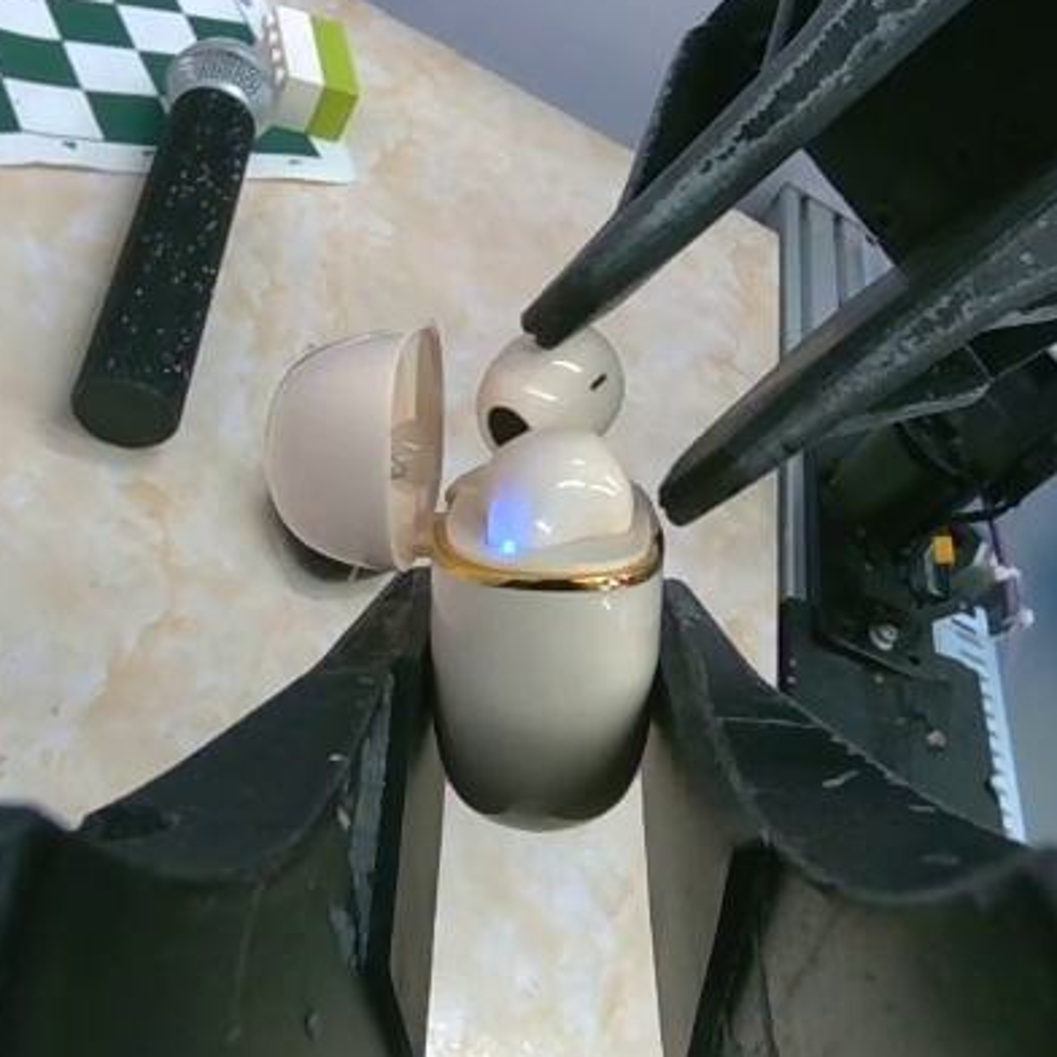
From this photo, how wide is the long black cylinder? A rough figure will do.
0.04 meters.
What's the z-distance of the long black cylinder from the camera? A rough figure will do.
0.42 meters.
